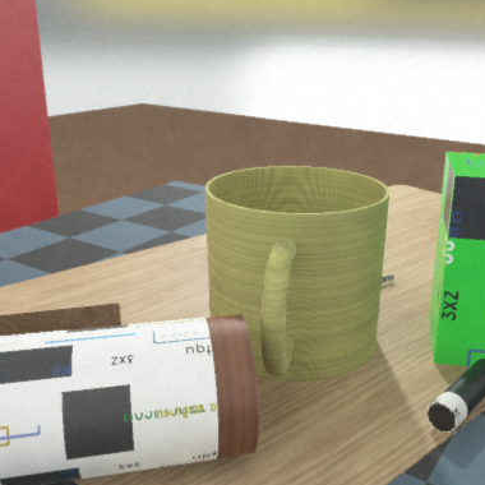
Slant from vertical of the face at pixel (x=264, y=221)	1°
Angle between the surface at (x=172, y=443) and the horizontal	81°
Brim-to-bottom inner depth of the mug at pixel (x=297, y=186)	8.5 cm
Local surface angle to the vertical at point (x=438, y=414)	0°
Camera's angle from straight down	70°
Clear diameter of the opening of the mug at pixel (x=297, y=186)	9.1 cm
